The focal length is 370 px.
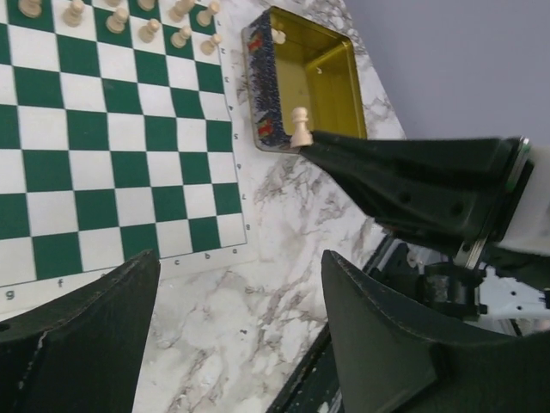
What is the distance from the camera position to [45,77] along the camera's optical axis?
323mm

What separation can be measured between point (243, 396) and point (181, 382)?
0.082 metres

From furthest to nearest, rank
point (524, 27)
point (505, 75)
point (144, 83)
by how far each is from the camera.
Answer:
point (505, 75) → point (524, 27) → point (144, 83)

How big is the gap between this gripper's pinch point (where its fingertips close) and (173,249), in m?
0.251

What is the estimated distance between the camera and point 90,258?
0.327 metres

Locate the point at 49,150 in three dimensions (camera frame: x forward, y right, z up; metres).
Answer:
(0.316, -0.198, 0.050)

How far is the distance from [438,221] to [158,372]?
0.291m

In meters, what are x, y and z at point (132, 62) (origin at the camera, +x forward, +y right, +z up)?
(0.382, -0.149, 0.150)

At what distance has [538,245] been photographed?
195 millimetres

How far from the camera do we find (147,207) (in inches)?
14.53

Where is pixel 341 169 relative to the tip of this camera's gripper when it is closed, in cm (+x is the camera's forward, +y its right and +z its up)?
(10.9, 6.0, 4.5)

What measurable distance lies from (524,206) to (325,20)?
522 mm

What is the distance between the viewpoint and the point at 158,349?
356 mm

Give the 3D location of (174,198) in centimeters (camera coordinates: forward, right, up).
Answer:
(39.0, -10.7, 0.9)

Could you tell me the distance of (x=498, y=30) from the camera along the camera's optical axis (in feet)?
1.968

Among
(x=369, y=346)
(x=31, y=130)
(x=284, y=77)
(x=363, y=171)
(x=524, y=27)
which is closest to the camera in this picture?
(x=369, y=346)

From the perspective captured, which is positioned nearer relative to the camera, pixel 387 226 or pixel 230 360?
pixel 387 226

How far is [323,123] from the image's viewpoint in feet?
1.880

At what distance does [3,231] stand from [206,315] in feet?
0.677

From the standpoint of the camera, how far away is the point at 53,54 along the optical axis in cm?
33.0

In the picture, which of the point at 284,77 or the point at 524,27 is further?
the point at 524,27

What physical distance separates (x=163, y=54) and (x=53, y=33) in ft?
0.362

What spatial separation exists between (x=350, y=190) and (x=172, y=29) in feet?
0.951

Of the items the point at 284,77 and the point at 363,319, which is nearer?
the point at 363,319

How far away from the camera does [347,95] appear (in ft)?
1.883

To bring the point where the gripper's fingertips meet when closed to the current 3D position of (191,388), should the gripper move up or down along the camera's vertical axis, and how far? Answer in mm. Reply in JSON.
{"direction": "down", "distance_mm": 165}

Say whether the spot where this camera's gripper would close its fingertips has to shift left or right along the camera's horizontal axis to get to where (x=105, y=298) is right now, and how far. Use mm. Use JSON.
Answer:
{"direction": "left", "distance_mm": 29}
